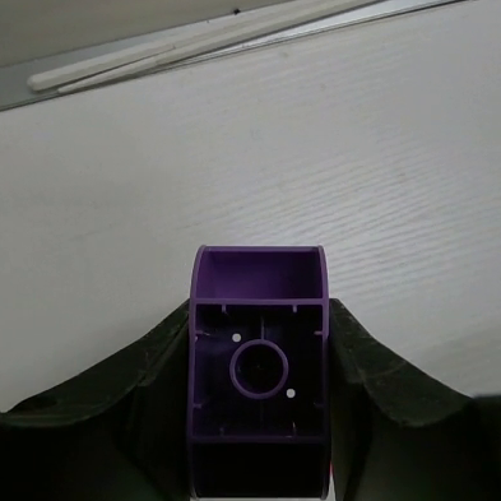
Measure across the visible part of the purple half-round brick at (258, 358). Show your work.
Actual size: about 6.1 cm
Edge pixels: (258, 247), (258, 496)
Apparent size = 496 - 247 = 249 px
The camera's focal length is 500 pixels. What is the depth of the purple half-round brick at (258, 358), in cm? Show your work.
Distance from the camera = focal length * actual size / apparent size = 500 * 6.1 / 249 = 12.2 cm
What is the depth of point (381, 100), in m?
0.246
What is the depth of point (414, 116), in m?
0.248
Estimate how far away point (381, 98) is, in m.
0.247
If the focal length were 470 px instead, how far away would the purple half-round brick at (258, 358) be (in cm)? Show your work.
Distance from the camera = focal length * actual size / apparent size = 470 * 6.1 / 249 = 11.5 cm
